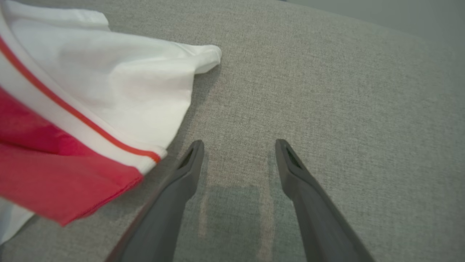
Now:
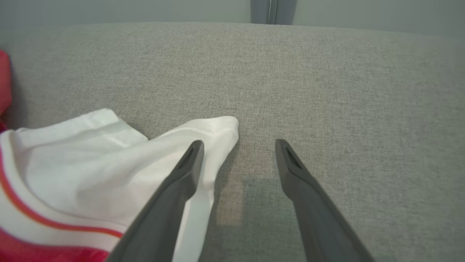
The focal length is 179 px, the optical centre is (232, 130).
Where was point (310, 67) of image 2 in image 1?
[290, 26]
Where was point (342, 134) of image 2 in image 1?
[310, 78]
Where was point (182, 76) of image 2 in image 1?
[173, 14]
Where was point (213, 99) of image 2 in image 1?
[200, 35]
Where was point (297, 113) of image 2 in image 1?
[275, 57]
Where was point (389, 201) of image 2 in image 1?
[343, 132]
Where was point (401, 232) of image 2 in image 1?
[352, 157]
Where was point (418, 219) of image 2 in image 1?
[367, 149]
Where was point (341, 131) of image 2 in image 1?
[310, 76]
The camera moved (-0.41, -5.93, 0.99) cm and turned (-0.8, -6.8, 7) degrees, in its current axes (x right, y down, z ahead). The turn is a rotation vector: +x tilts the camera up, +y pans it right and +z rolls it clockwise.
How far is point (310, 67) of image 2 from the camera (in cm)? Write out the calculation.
Same point in image 1: (290, 26)
Lens distortion: small
Corrected for the turn = (290, 26) rotated by (0.8, 6.8, -7) degrees = (301, 10)
Disparity in y = 10 - 67 = -57 px
Pixels from centre = 10 - 130 = -120 px
Depth = (focal length × move down - pixels from centre × move ahead) / disparity = (179 × (-5.93) - (-120) × 0.99) / (-57) = (-1061.47 - (-118.8)) / (-57) = -942.67 / (-57) = 16.5 cm
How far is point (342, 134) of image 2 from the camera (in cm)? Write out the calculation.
Same point in image 1: (310, 78)
Lens distortion: small
Corrected for the turn = (310, 78) rotated by (0.8, 6.8, -7) degrees = (329, 61)
Disparity in y = 61 - 134 = -73 px
Pixels from centre = 61 - 130 = -69 px
Depth = (focal length × move down - pixels from centre × move ahead) / disparity = (179 × (-5.93) - (-69) × 0.99) / (-73) = (-1061.47 - (-68.31)) / (-73) = -993.16 / (-73) = 13.6 cm
